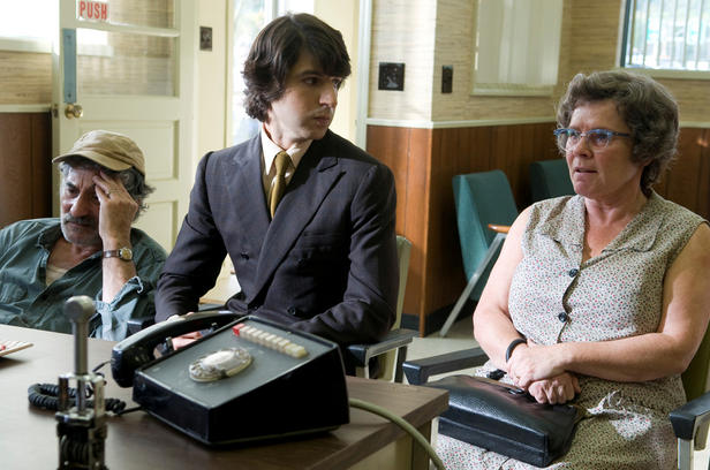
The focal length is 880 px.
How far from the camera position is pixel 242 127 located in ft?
20.6

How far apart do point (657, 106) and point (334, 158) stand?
75 centimetres

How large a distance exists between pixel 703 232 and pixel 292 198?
0.93 meters

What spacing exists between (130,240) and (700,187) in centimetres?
449

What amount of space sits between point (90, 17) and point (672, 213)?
2736mm

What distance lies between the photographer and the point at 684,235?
1.96 meters

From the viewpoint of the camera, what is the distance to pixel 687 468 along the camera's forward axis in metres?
1.76

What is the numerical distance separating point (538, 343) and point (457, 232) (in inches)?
111

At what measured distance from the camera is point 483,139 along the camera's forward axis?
16.6 feet

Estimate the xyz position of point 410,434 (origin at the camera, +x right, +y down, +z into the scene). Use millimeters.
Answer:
(73, 262, 1158)

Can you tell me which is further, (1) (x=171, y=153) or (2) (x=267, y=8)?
(2) (x=267, y=8)

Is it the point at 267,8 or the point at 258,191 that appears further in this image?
the point at 267,8

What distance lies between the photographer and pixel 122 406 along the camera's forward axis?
1127mm

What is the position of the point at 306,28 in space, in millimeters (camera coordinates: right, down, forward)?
(-115, -484, 2068)

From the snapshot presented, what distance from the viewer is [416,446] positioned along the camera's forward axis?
1299 mm

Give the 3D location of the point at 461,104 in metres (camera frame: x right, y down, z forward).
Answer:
(0.58, -0.71, 4.79)

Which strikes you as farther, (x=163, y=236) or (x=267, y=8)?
(x=267, y=8)

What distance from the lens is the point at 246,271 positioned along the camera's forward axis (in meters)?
2.13

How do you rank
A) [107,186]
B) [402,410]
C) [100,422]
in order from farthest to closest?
[107,186], [402,410], [100,422]

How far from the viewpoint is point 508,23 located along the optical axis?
17.0 feet

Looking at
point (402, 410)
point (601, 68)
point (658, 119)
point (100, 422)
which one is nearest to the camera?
point (100, 422)

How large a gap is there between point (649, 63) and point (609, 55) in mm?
272

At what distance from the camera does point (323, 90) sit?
2.07 meters
